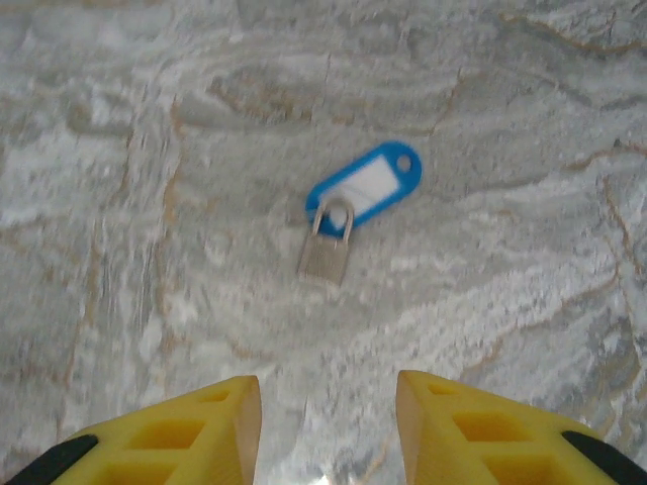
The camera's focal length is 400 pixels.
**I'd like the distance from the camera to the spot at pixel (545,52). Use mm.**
154

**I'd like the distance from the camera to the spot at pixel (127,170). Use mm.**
151

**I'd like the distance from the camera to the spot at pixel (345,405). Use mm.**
157

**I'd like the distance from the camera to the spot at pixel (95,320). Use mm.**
153

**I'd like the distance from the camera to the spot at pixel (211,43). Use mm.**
150

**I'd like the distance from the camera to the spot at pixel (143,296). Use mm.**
153

